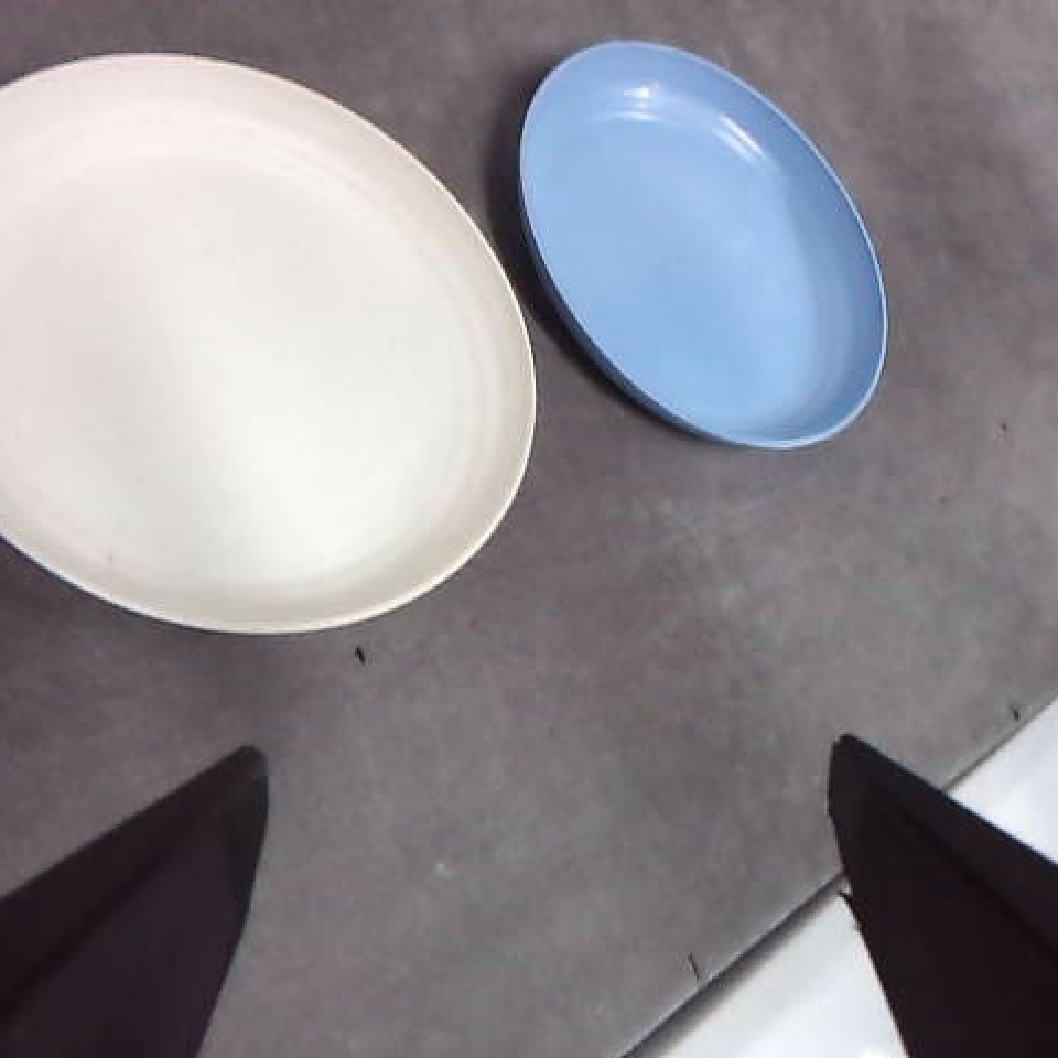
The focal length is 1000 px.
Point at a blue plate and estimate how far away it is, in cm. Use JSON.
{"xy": [706, 232], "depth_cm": 47.7}
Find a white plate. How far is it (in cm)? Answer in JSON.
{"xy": [201, 331], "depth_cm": 33.5}
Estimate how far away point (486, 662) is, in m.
0.352
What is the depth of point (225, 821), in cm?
10.8
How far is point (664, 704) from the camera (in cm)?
38.2
